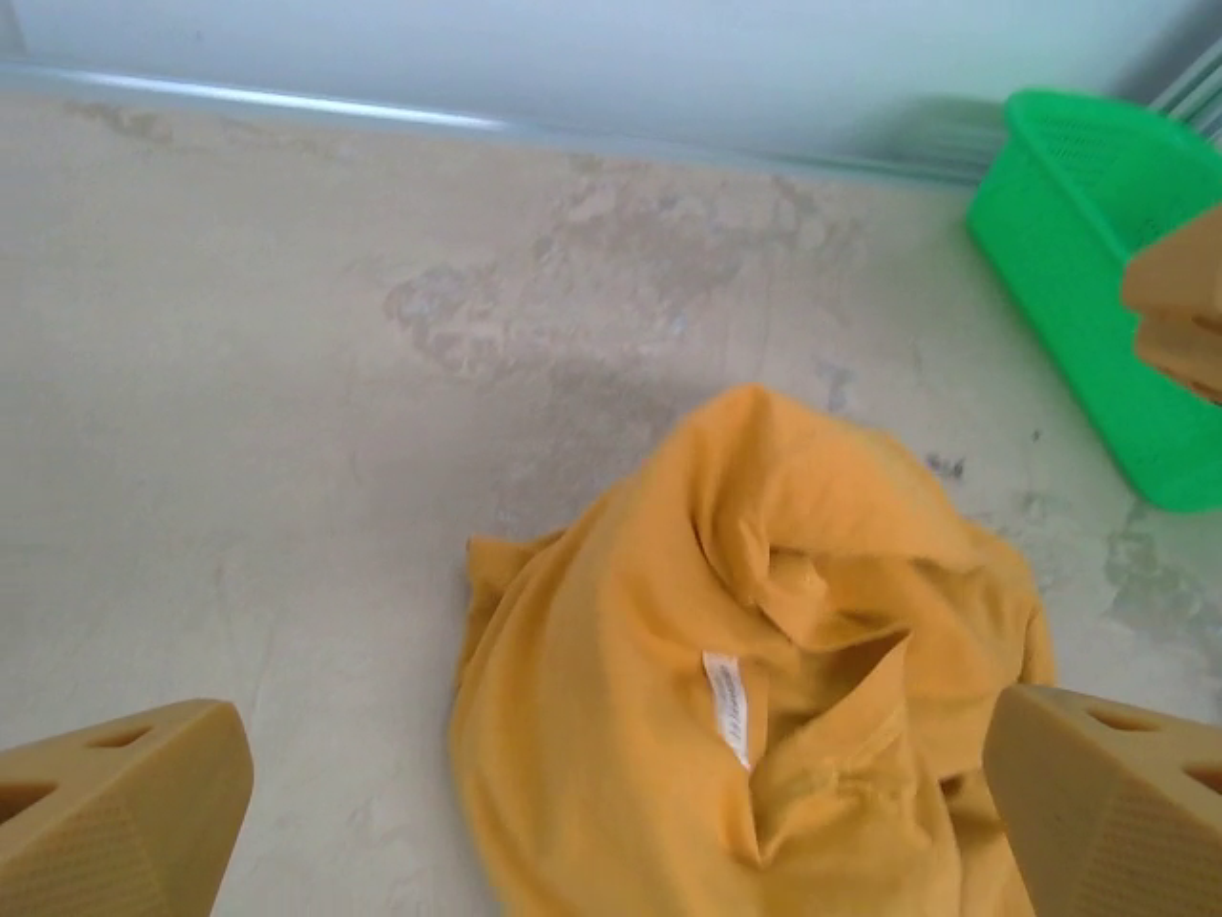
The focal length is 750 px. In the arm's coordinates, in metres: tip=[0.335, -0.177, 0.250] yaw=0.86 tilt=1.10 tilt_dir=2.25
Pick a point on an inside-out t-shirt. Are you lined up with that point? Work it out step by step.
Inside-out t-shirt: at (575, 767)
Going straight down, the gripper lands at: (399, 882)
Error right in the image ≈ 0.051 m
Error up in the image ≈ 0.034 m
Image right, in the arm's axes = (cos(yaw), sin(yaw)) = (cos(0.86), sin(0.86)) = (0.652, 0.758)
Image up, in the arm's axes = (-sin(yaw), cos(yaw)) = (-0.758, 0.652)
Move = error right * image right + error up * image up = 0.051 * (0.652, 0.758) + 0.034 * (-0.758, 0.652) = (0.007, 0.061) m
Goal = tip + move = (0.335, -0.177) + (0.007, 0.061) = (0.342, -0.116) m
Distance to move = sqrt(0.007^2 + 0.061^2) = 0.061 m
Lined up (within 0.02 m)? 0.061 >= 0.02, so no
